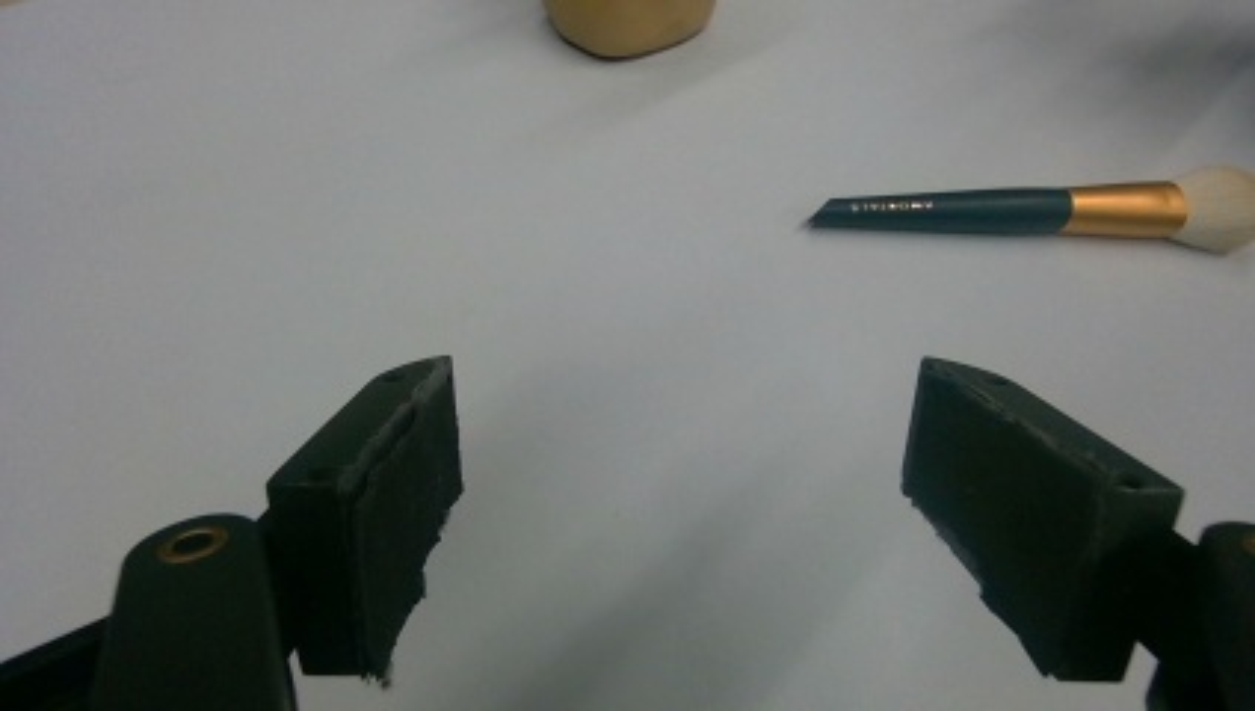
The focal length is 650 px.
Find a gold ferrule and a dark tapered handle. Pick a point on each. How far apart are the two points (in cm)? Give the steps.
Gold ferrule: at (1135, 208), depth ~ 24.2 cm
Dark tapered handle: at (1022, 211), depth ~ 23.9 cm
Difference in the image plane ~ 4.5 cm
Depth difference = 24.2 - 23.9 = 0.3 cm
Total distance = sqrt(difference in the image plane**2 + depth difference**2) = sqrt(4.5**2 + 0.3**2) = 4.5 cm
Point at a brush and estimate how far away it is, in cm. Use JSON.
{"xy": [1191, 211], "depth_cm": 24.4}
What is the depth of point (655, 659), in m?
0.156
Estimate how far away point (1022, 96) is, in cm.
30.6
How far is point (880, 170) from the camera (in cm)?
26.6
